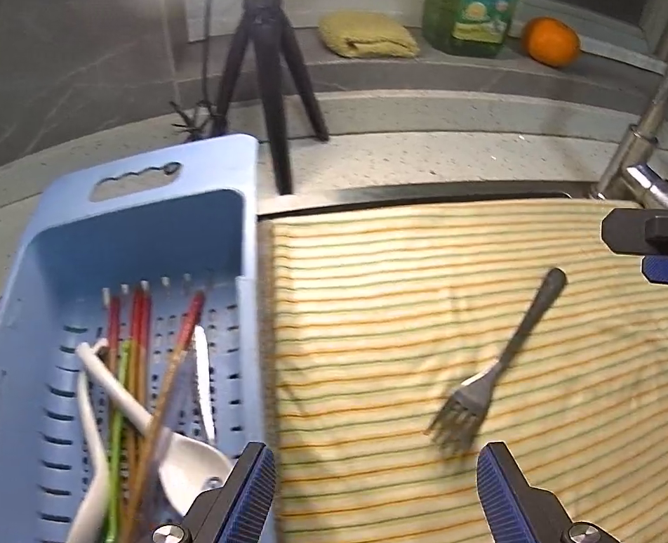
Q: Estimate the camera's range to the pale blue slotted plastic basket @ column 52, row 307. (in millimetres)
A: It's about 277 millimetres away.
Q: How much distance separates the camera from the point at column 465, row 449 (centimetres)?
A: Somewhere near 22 centimetres.
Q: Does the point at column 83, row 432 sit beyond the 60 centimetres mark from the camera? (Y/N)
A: N.
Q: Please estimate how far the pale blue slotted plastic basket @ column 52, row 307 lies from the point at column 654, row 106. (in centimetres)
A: 54 centimetres
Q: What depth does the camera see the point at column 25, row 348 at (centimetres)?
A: About 23 centimetres from the camera.
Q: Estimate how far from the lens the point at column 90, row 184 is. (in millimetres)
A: Around 288 millimetres.
